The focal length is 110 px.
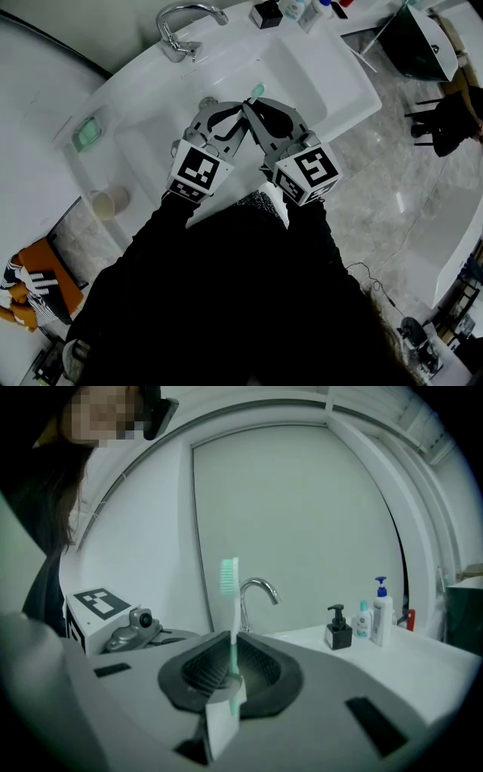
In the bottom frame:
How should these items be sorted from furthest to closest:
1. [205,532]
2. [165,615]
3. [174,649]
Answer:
1. [205,532]
2. [165,615]
3. [174,649]

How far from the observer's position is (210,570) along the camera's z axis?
64.7 cm

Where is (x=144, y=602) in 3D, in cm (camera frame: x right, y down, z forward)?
(-54.0, 14.3, 55.8)

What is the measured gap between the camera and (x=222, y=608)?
24.60 inches

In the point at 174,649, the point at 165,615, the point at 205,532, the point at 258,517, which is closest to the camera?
the point at 174,649

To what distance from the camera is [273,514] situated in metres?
0.582

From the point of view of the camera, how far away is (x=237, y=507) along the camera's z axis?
0.628 metres

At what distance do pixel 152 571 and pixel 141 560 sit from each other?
0.382 ft

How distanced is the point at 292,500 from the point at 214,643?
0.783 m

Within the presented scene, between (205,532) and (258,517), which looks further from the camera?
(205,532)

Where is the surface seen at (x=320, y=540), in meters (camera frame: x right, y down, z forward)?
(0.462, -0.211, 0.527)

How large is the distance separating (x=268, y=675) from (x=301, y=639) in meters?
0.392

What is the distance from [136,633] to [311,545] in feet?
2.352

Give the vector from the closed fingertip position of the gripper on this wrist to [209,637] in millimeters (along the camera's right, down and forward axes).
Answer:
(-17, 2, -8)

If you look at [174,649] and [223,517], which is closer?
[174,649]

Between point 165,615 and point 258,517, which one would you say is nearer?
point 165,615

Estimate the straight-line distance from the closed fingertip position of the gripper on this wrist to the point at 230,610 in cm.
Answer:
52.1

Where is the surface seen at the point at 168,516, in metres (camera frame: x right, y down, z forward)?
(-0.386, -0.357, 0.548)

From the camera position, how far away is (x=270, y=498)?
0.587 m

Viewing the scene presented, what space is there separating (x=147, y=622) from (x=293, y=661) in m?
0.152

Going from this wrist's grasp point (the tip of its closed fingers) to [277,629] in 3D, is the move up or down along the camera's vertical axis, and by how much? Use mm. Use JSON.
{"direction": "down", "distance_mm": 223}

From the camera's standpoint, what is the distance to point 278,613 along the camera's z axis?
0.564m

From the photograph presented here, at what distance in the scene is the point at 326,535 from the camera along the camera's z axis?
1.707 feet

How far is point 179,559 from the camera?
51.4 centimetres

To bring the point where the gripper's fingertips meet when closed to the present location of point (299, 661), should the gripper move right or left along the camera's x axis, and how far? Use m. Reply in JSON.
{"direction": "right", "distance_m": 0.043}

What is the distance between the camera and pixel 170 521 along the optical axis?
0.542 m

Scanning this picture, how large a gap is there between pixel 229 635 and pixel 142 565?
28.96 inches
